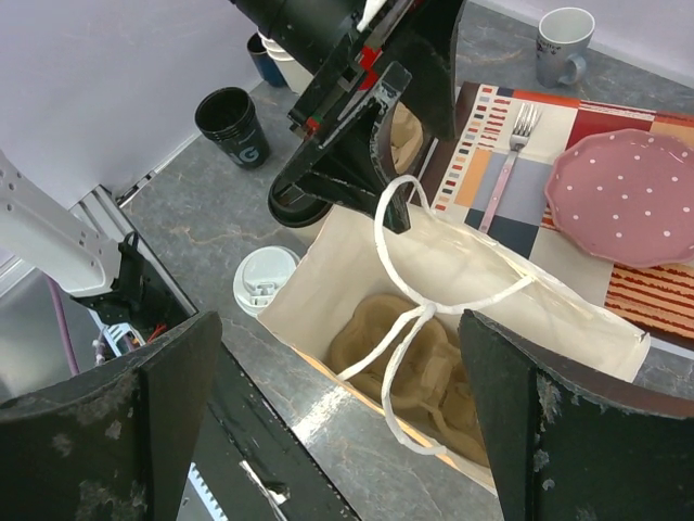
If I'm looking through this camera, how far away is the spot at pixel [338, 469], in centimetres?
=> I'd estimate 48.1cm.
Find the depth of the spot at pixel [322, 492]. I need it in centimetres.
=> 47.4cm from the camera.
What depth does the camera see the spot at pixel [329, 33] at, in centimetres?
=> Roughly 20.8cm from the viewpoint.
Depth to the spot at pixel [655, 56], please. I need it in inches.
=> I'd estimate 24.0in.
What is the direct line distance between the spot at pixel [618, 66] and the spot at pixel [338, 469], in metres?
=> approx 0.683m
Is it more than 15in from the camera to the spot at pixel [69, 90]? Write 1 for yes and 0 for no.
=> 1
